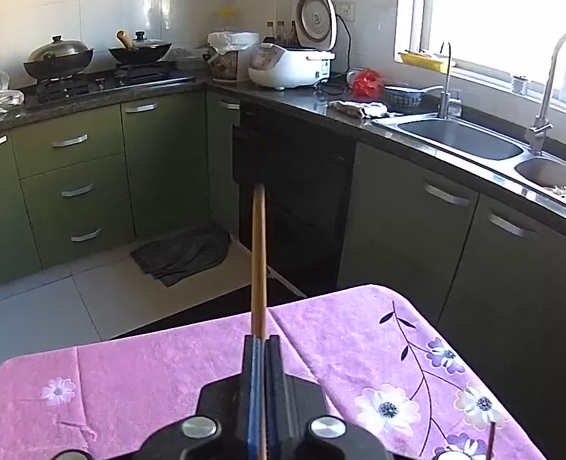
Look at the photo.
Q: Which is closer to the camera if you compare the steel sink at x=492, y=142 and pixel x=277, y=16?
A: The steel sink at x=492, y=142 is closest.
Q: Which is closer to the camera if you compare pixel x=203, y=299 and pixel x=157, y=33?
A: Pixel x=203, y=299 is closest.
Q: Which is closer to the camera if you compare pixel x=456, y=36 and pixel x=128, y=277?
A: Pixel x=456, y=36 is closest.
